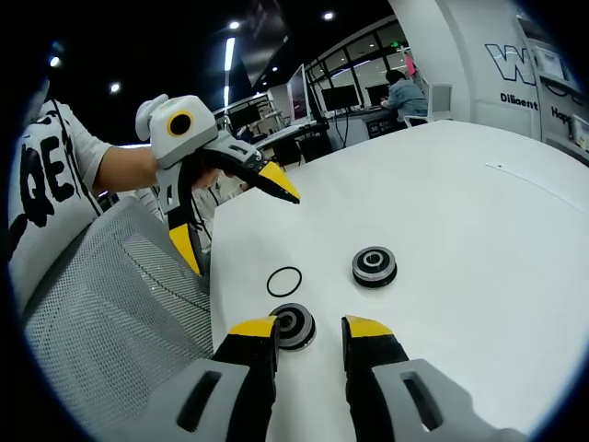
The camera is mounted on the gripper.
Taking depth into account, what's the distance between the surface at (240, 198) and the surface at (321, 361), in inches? That's roughly 18.9 inches.
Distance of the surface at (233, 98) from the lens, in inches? Around 159.6 inches.
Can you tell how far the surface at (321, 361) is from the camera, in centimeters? 12.5 centimeters, roughly.
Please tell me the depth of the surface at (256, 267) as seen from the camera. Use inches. 9.8 inches from the camera.
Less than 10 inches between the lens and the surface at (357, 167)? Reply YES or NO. NO
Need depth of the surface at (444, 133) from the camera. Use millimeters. About 510 millimeters.
